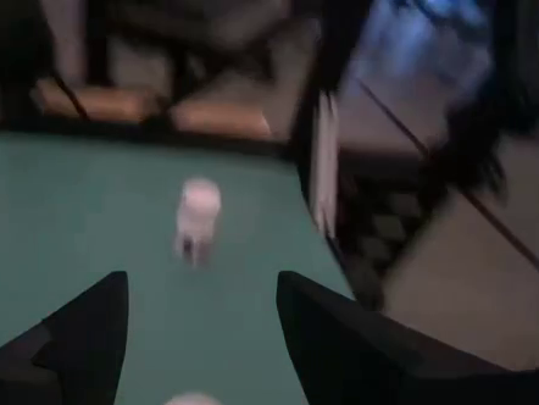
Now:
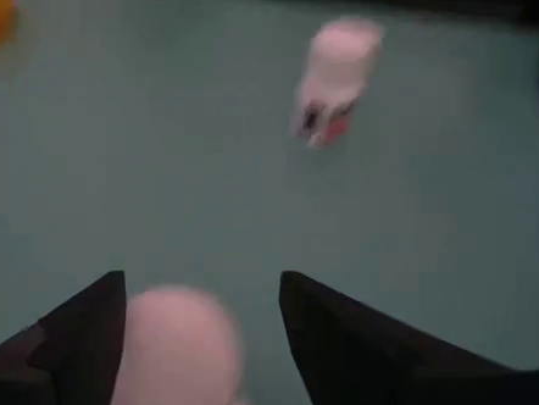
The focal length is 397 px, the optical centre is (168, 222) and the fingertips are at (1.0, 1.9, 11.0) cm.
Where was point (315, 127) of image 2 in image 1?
[191, 250]
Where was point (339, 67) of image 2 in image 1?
[199, 211]
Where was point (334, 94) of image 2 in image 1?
[198, 230]
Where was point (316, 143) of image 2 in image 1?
[194, 261]
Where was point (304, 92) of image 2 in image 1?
[179, 225]
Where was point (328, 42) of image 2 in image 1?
[189, 193]
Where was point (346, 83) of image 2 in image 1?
[205, 222]
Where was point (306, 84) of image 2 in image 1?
[180, 220]
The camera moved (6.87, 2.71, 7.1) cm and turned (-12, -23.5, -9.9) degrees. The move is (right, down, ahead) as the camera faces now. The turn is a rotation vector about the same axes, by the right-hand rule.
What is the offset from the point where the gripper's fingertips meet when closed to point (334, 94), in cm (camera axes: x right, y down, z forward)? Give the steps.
In image 1: (198, 230)
Lens distortion: small
With the camera's turn undone = (198, 230) rotated by (12, 23.5, 9.9) degrees = (385, 162)
Shift in y = 162 − 94 = 68 px
Pixels from centre = 162 − 222 = -60 px
Depth = (focal length × move down − pixels from centre × move ahead) ÷ shift = (397 × 2.71 − (-60) × 7.1) ÷ 68 = (1075.87 − (-426)) ÷ 68 = 1501.87 ÷ 68 = 22.1 cm
Right of the camera = (x − centre x) × depth ÷ focal length = (334 − 168) × 22.1 ÷ 397 = 9.2 cm
Down from the camera = (y − centre y) × depth ÷ focal length = (94 − 222) × 22.1 ÷ 397 = -7.1 cm
From the fingertips = (right, down, depth) − fingertips = (9.2, -7.1, 22.1) − (1.0, 1.9, 11.0) = (8.2, -9.0, 11.1) cm
Between the fingers? no
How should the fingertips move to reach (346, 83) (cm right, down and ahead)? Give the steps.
In image 1: (205, 222)
Lens distortion: small
With the camera's turn undone = (205, 222) rotated by (12, 23.5, 9.9) degrees = (397, 154)
Shift in y = 154 − 83 = 71 px
Pixels from centre = 154 − 222 = -68 px
Depth = (focal length × move down − pixels from centre × move ahead) ÷ shift = (397 × 2.71 − (-68) × 7.1) ÷ 71 = (1075.87 − (-482.8)) ÷ 71 = 1558.67 ÷ 71 = 22.0 cm
Right of the camera ≈ 10.0 cm
Down from the camera ≈ -7.8 cm
From the fingertips = (right, down, depth) − fingertips = (10.0, -7.8, 22.0) − (1.0, 1.9, 11.0) = (9.0, -9.7, 11.0) cm
Between the fingers? no
